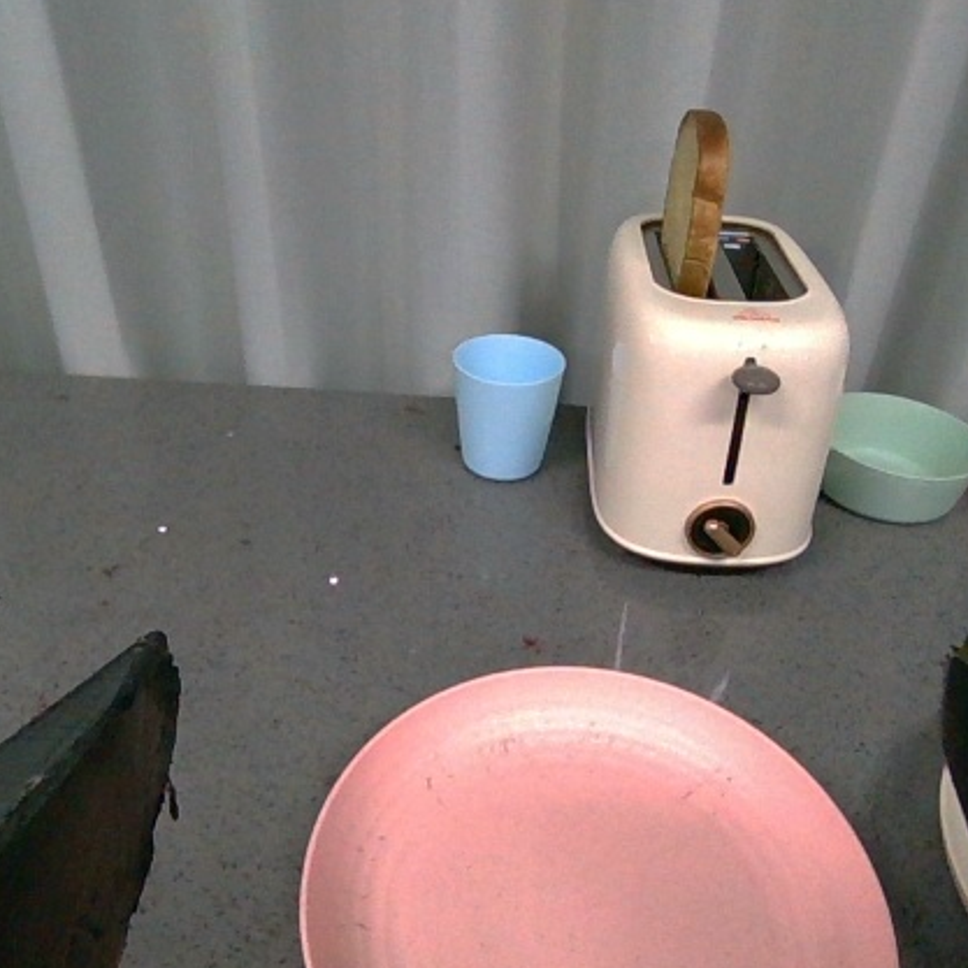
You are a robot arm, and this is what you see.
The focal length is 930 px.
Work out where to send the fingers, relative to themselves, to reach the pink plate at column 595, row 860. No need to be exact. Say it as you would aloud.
Right four centimetres; down twenty-seven centimetres; forward eighteen centimetres.
